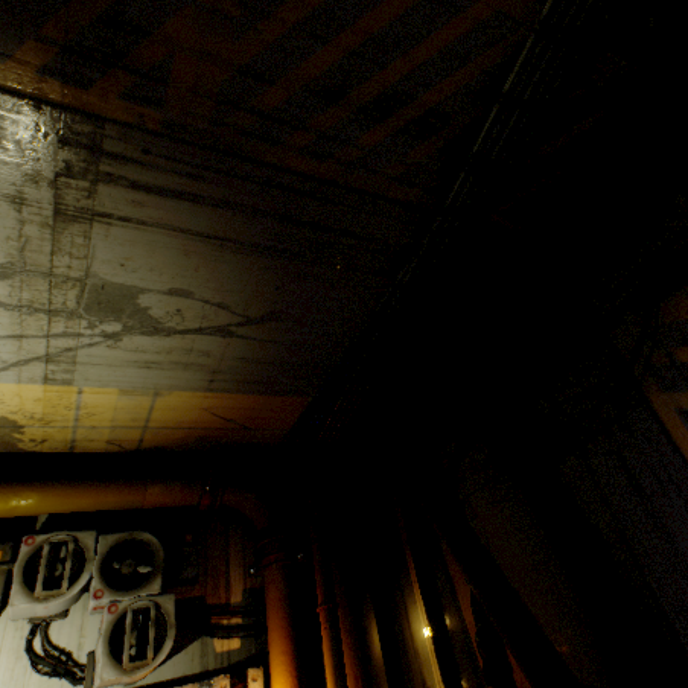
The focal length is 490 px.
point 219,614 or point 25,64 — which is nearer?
point 25,64

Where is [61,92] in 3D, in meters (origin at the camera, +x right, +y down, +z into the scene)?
(-2.03, -1.84, 3.61)

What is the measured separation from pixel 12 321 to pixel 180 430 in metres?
3.05

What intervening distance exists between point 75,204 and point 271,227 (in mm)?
1679

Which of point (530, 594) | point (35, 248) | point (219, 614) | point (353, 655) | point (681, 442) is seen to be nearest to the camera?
point (681, 442)

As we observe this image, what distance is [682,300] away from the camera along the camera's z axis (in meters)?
4.31

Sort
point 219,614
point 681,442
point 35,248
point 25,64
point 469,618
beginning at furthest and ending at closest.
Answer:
point 219,614, point 469,618, point 35,248, point 681,442, point 25,64

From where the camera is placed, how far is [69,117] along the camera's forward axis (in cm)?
377

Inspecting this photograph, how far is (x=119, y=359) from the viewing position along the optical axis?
625cm

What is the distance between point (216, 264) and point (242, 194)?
95cm

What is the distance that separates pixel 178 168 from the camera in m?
4.24

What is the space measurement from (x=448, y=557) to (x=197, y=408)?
421 centimetres

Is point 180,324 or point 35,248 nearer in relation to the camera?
point 35,248

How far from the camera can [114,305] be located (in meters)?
5.47

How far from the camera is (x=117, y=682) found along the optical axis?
21.9 ft

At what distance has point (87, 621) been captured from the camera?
707cm

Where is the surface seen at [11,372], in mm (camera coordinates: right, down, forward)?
(-3784, 278, 6091)

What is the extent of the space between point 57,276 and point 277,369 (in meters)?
2.92

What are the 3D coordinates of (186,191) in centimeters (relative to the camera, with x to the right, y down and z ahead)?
(-140, -139, 444)

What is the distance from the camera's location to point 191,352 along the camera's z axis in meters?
6.37

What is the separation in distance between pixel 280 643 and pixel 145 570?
2.09m

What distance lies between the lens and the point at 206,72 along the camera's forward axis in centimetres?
361

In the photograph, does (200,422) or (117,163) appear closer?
(117,163)
